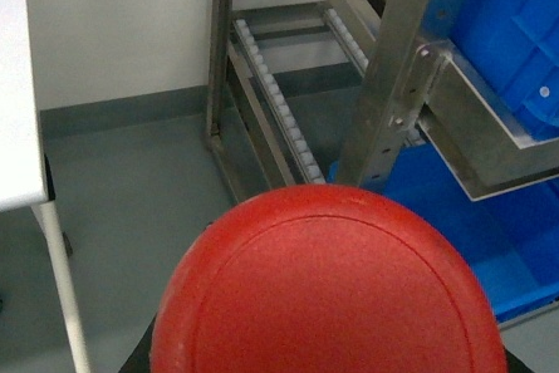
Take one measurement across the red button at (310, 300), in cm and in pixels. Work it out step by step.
True size ≈ 4.3 cm
Opposite edges: (161, 300), (488, 300)
Size in pixels = 488 − 161 = 327 px
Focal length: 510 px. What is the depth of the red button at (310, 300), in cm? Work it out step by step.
Distance = focal length × true size ÷ size in pixels = 510 × 4.3 ÷ 327 = 6.7 cm
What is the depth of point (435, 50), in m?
0.55
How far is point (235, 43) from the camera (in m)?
1.37
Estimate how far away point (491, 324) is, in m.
0.07
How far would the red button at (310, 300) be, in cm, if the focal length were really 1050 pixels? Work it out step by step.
Distance = focal length × true size ÷ size in pixels = 1050 × 4.3 ÷ 327 = 13.8 cm
